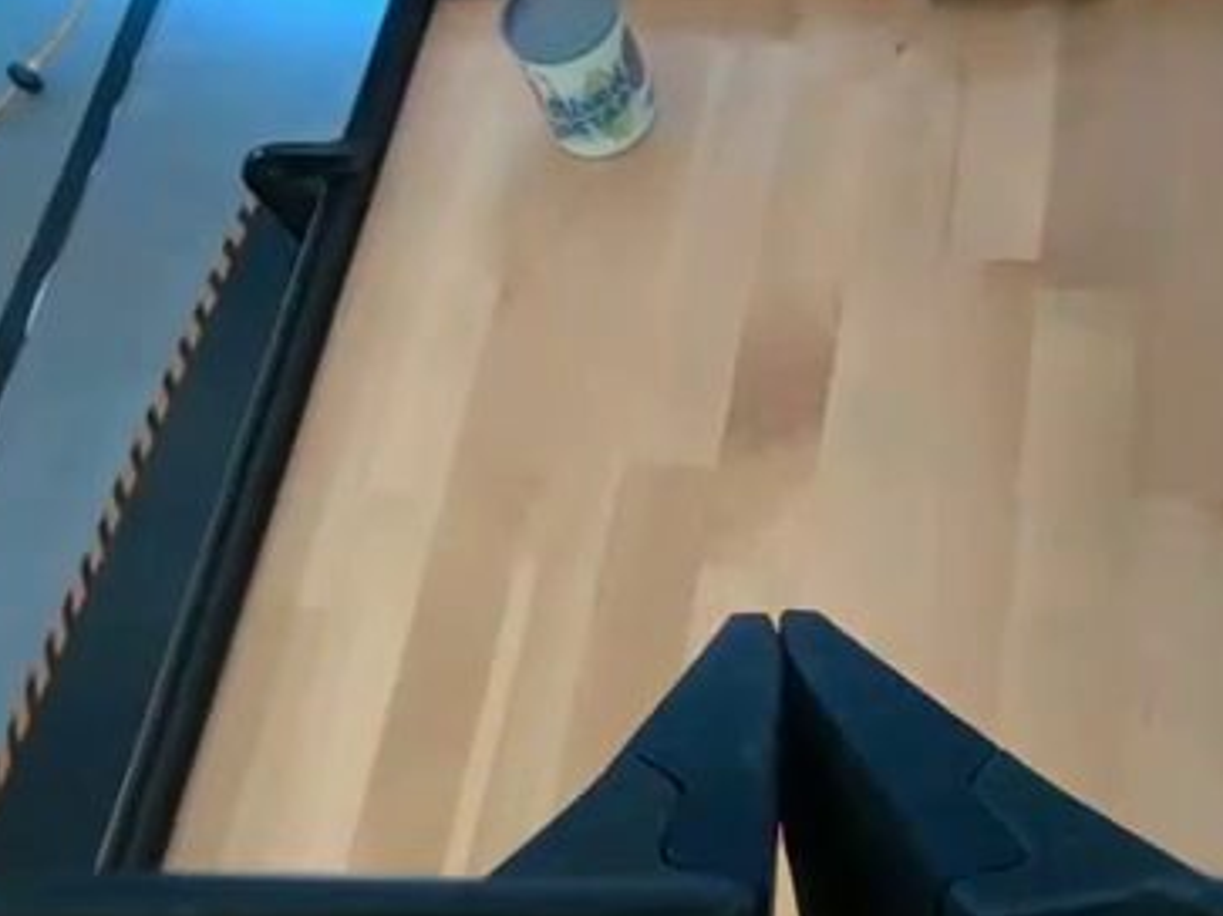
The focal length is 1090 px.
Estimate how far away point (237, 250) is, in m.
1.80
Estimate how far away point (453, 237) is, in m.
0.63
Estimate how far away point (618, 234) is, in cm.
60.3
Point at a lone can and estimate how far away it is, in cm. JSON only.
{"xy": [577, 55], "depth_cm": 54.9}
